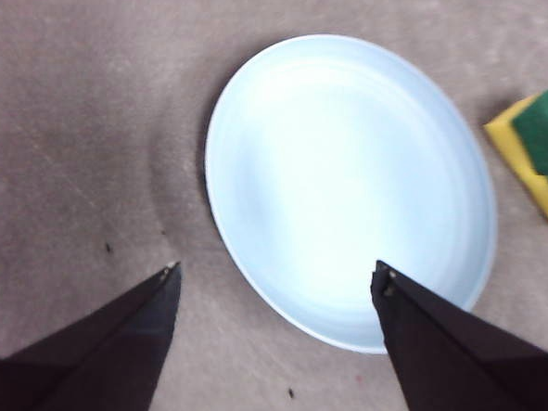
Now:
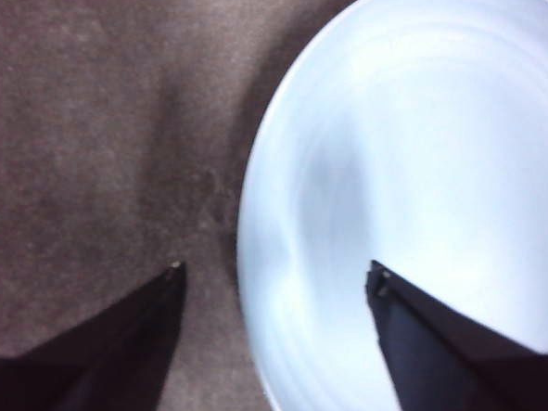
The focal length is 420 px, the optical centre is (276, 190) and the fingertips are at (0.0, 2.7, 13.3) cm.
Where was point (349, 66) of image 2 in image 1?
[259, 92]
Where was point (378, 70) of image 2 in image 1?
[279, 96]
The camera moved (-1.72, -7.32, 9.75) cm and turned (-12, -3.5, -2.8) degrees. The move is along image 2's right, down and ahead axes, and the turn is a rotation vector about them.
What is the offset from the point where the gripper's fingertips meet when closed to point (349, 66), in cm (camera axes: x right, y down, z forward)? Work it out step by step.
Same point in image 1: (259, 92)
Lens distortion: small
Without the rotation = (259, 92) rotated by (12, 3.5, 2.8) degrees = (292, -7)
Disparity in y = -7 - 66 = -73 px
Pixels from centre = -7 - 190 = -197 px
Depth = (focal length * move down - pixels from centre * move ahead) / disparity = (420 * (-7.32) - (-197) * 9.75) / (-73) = (-3074.4 - (-1920.75)) / (-73) = -1153.65 / (-73) = 15.8 cm
Right of the camera = (x - centre x) * depth / focal length = (349 - 276) * 15.8 / 420 = 2.7 cm
Down from the camera = (y - centre y) * depth / focal length = (66 - 190) * 15.8 / 420 = -4.7 cm
From the fingertips = (right, down, depth) - fingertips = (2.7, -4.7, 15.8) - (0.0, 2.7, 13.3) = (2.7, -7.4, 2.5) cm
Between the fingers? no
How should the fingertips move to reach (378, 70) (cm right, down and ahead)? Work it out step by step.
Same point in image 1: (279, 96)
Lens distortion: small
Without the rotation = (279, 96) rotated by (12, 3.5, 2.8) degrees = (313, -2)
Disparity in y = -2 - 70 = -72 px
Pixels from centre = -2 - 190 = -192 px
Depth = (focal length * move down - pixels from centre * move ahead) / disparity = (420 * (-7.32) - (-192) * 9.75) / (-72) = (-3074.4 - (-1872)) / (-72) = -1202.4 / (-72) = 16.7 cm
Right of the camera = (x - centre x) * depth / focal length = (378 - 276) * 16.7 / 420 = 4.1 cm
Down from the camera = (y - centre y) * depth / focal length = (70 - 190) * 16.7 / 420 = -4.8 cm
From the fingertips = (right, down, depth) - fingertips = (4.1, -4.8, 16.7) - (0.0, 2.7, 13.3) = (4.1, -7.5, 3.4) cm
Between the fingers? no
